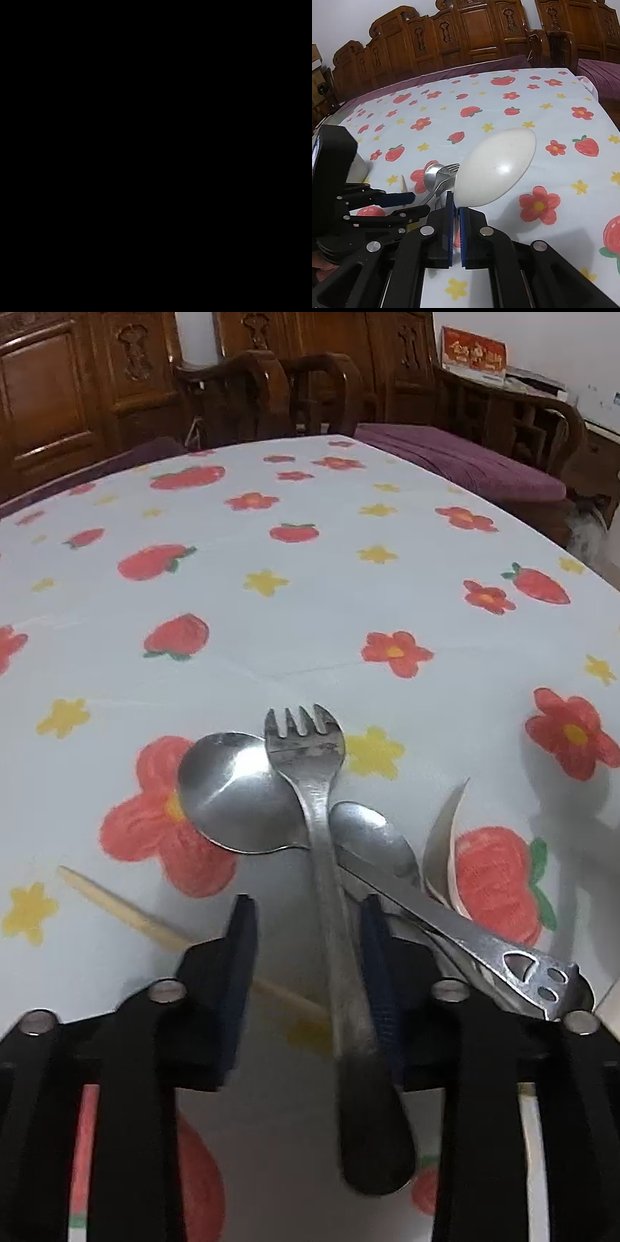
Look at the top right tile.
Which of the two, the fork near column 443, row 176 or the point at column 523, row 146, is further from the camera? the fork near column 443, row 176
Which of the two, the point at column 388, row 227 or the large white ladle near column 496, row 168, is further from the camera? the point at column 388, row 227
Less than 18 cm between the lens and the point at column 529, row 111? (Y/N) N
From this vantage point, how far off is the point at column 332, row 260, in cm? 8.8 cm
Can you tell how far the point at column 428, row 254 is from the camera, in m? 0.067 m
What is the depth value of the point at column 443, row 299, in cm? 13.8 cm
